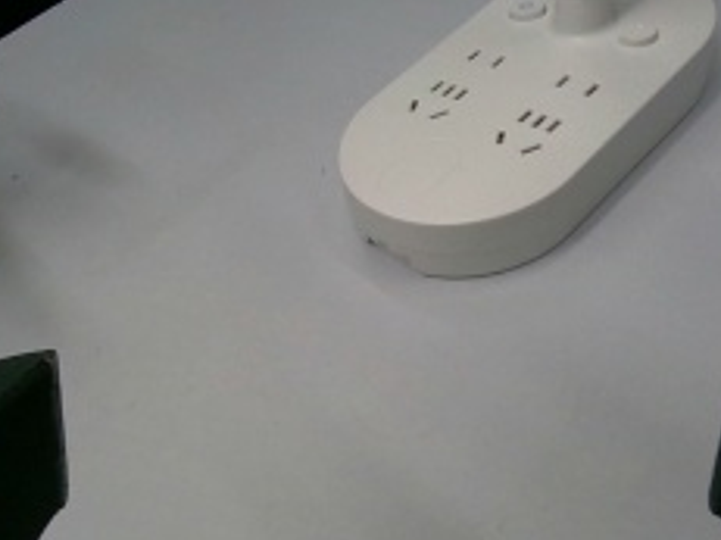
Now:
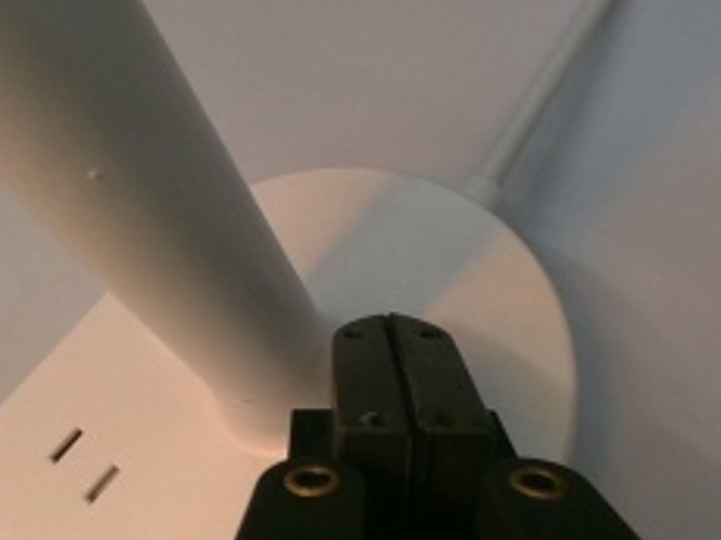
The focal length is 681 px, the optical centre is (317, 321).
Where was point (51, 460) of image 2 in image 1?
[469, 59]
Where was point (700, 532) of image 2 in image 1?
out of view
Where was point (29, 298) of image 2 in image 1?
[388, 59]
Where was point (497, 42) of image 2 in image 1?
out of view
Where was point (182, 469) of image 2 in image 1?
[539, 52]
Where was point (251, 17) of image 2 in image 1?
out of view
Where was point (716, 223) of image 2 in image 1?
out of view
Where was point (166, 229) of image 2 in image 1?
out of view
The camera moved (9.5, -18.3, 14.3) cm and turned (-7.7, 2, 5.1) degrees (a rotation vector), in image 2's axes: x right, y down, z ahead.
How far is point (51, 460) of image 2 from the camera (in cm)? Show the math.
In image 1: (469, 59)
Lens distortion: small
Corrected for the turn = (469, 59) rotated by (7.7, -2, -5.1) degrees = (424, -63)
Shift in y = -63 - 460 = -523 px
Pixels from centre = -63 - 321 = -384 px
Depth = (focal length * move down - pixels from centre * move ahead) / shift = (681 * (-18.3) - (-384) * 14.3) / (-523) = (-12462.3 - (-5491.2)) / (-523) = -6971.1 / (-523) = 13.3 cm
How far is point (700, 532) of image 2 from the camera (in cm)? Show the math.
In image 1: out of view, so can't triangulate
Depth by eye ≈ 12.1 cm
